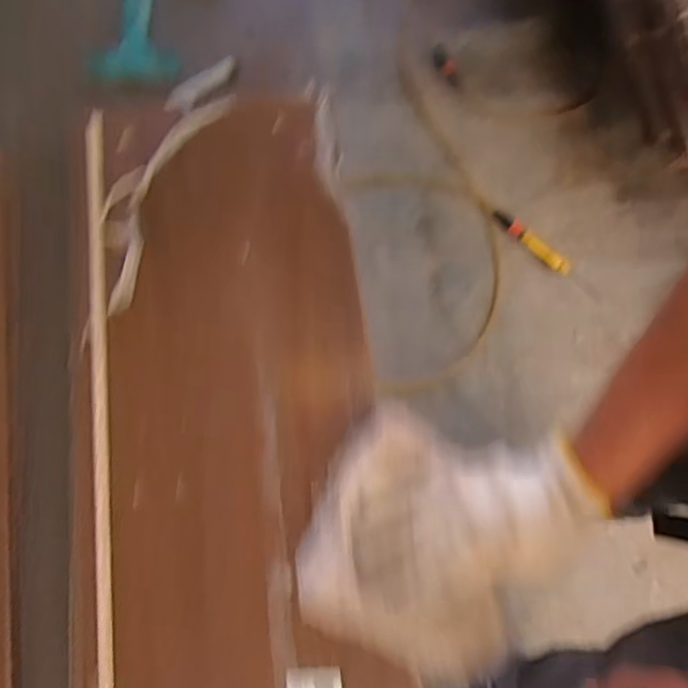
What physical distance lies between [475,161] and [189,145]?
94.4 cm

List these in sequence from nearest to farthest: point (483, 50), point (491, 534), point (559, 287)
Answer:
point (491, 534) → point (559, 287) → point (483, 50)

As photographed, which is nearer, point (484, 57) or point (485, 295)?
point (485, 295)

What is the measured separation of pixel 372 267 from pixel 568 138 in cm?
54.3

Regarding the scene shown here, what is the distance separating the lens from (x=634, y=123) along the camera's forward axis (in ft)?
4.42

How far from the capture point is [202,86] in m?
0.65

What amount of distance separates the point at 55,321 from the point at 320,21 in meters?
1.18

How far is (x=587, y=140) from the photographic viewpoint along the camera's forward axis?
4.492ft

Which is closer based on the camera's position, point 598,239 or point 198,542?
point 198,542

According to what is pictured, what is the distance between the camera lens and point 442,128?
4.486 ft

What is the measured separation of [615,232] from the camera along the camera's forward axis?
4.381ft

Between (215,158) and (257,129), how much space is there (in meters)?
0.05

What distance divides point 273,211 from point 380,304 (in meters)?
0.71

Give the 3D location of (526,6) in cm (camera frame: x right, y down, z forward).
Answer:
(47.4, -87.7, 156.2)

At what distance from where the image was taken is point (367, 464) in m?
0.47

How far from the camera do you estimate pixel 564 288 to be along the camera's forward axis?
130.1 cm

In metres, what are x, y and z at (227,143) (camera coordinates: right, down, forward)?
(-0.107, -0.184, 0.561)

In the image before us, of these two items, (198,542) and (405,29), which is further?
(405,29)

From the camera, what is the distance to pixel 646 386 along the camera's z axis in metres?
0.39

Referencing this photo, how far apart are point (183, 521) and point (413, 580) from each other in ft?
0.62

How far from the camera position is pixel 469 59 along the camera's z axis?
4.904ft

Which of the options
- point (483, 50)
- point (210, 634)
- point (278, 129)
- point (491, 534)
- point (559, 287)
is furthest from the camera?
point (483, 50)

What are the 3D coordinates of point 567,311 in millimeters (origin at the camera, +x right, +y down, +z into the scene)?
(472, -70, 1282)
